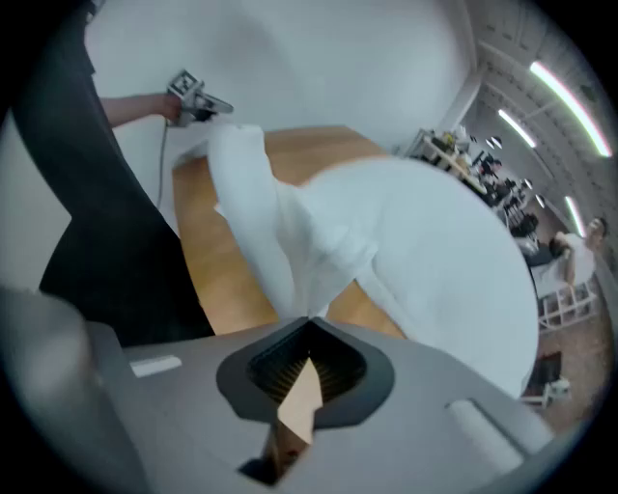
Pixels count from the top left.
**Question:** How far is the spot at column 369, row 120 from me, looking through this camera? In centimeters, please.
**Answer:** Roughly 110 cm.

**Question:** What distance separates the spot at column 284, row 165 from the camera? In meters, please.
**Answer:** The depth is 0.36 m.

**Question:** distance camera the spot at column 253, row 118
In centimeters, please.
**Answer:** Maybe 62 cm.

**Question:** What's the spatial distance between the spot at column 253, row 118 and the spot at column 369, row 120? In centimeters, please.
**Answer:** I get 115 cm.

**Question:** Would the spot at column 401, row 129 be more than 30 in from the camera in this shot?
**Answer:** Yes.

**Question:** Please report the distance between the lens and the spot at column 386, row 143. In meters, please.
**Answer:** Depth: 1.62 m.

